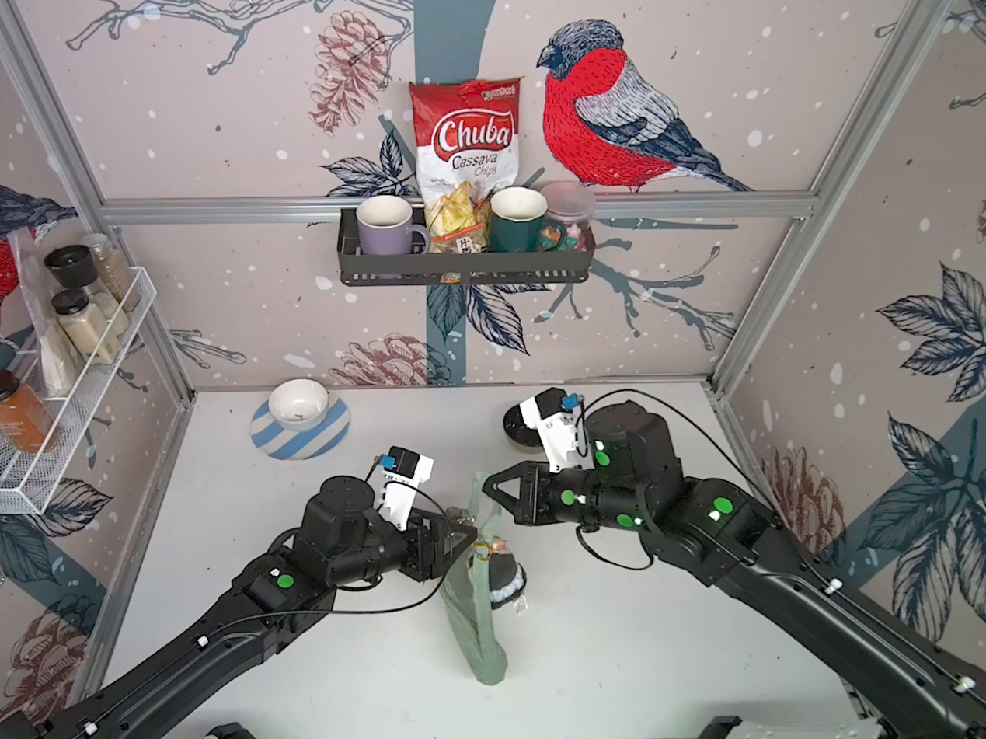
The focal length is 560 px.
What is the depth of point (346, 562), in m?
0.605
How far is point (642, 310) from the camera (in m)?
1.171
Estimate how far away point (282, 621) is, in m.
0.522
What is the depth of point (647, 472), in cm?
49.9
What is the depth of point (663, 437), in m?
0.502
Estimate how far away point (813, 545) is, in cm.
99.7
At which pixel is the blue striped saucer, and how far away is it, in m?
(277, 442), 1.133 m
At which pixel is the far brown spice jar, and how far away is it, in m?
(120, 280), 0.874 m
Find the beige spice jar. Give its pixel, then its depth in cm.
(86, 327), 77.4 cm
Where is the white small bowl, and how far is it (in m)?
(299, 404), 1.162 m
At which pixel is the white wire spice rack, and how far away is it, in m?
(87, 339), 0.786 m
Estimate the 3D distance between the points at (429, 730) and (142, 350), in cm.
87.7
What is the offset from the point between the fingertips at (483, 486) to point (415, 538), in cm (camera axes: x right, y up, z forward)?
-8.2, -5.5, -4.6
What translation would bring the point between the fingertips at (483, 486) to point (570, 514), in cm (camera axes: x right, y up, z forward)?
7.9, -2.1, -9.8
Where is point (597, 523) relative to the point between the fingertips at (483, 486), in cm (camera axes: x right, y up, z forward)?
10.2, -2.7, -11.2
